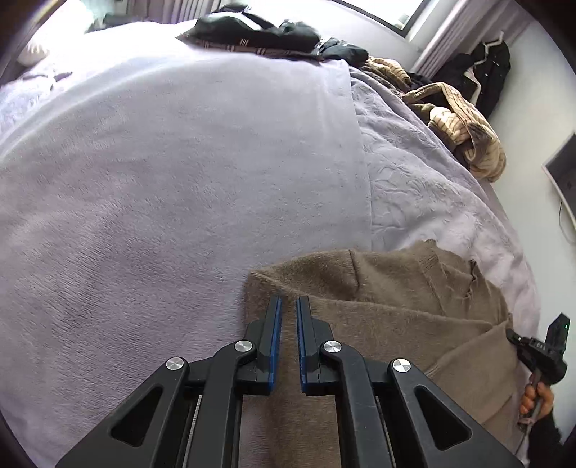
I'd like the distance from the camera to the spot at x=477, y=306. about 22.4 cm
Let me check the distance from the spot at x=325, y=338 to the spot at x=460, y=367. about 19.0 cm
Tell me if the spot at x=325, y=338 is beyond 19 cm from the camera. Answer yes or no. no
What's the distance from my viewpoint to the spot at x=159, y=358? about 9.5 cm
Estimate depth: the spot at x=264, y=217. about 16.6 cm
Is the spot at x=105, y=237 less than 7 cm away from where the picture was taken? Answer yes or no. no
